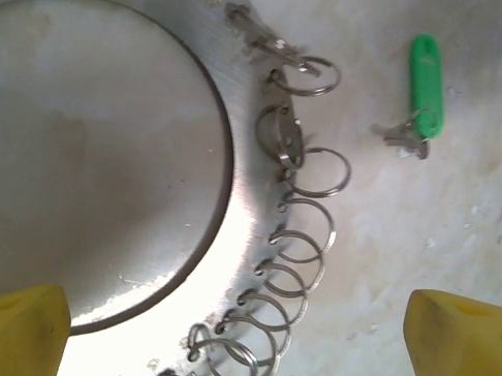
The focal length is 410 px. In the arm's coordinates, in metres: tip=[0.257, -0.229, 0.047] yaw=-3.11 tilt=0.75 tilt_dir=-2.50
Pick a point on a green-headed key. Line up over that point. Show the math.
Green-headed key: pixel (425, 86)
Going straight down, the gripper lands at: (167, 269)
Offset right in the image ≈ 0.127 m
Offset up in the image ≈ 0.064 m
Image right, in the arm's axes = (cos(yaw), sin(yaw)) = (cos(-3.11), sin(-3.11)) = (-1.000, -0.032)
Image up, in the arm's axes = (-sin(yaw), cos(yaw)) = (0.032, -1.000)
Move = offset right × image right + offset up × image up = 0.127 × (-1.000, -0.032) + 0.064 × (0.032, -1.000) = (-0.125, -0.068) m
New position = tip + move = (0.257, -0.229) + (-0.125, -0.068) = (0.132, -0.297) m
Distance to move = √((-0.125)² + (-0.068)²) = 0.142 m
Lined up already (within 0.02 m)? 0.142 ≥ 0.02, so no
